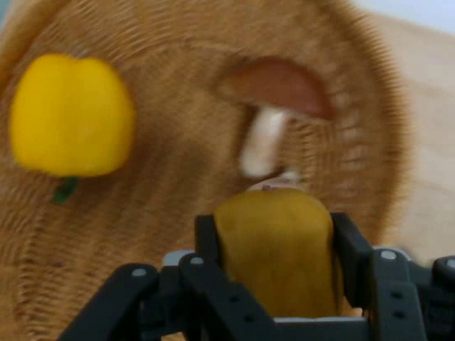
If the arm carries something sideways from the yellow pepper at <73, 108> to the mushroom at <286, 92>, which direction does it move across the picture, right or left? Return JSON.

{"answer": "right"}

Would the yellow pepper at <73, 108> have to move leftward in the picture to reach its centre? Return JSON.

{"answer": "no"}

